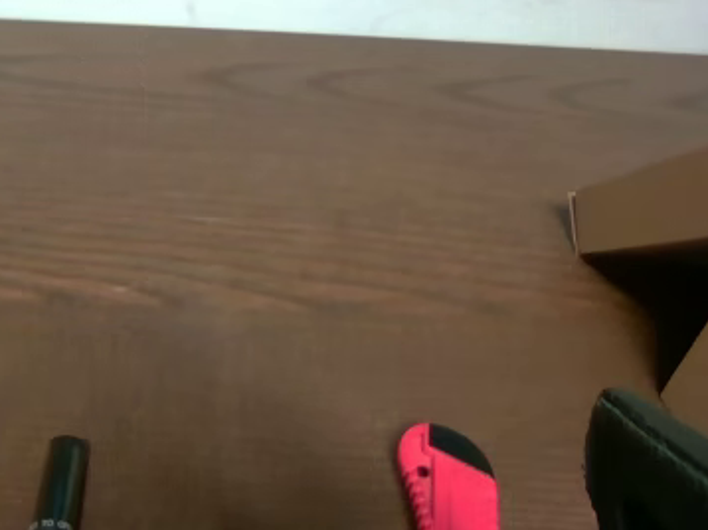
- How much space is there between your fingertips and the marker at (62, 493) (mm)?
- I'd put it at 173 millimetres.
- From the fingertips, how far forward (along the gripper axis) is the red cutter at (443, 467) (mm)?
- I'd say 102 millimetres.
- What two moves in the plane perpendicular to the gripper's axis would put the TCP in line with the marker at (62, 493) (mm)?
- Move the gripper 78 millimetres to the left and 126 millimetres down.
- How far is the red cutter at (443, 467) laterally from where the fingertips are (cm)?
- Roughly 6.3 centimetres to the right.
